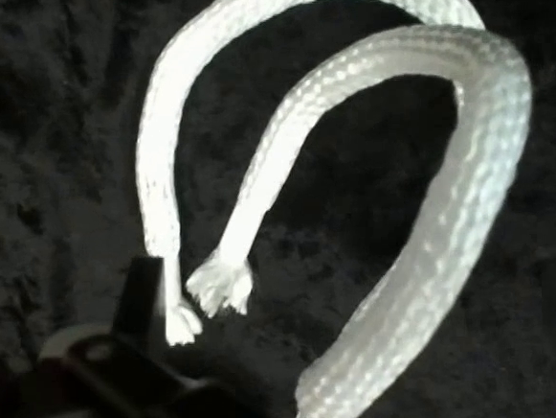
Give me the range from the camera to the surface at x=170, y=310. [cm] Depth: 27.1 centimetres.
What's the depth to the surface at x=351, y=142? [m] Looks like 0.246 metres.
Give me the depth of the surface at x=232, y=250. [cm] 25.9 centimetres.
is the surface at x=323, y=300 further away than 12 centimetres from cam Yep.
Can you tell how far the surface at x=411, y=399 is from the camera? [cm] I'd say 30.4 centimetres.
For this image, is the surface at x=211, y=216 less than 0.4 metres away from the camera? Yep.
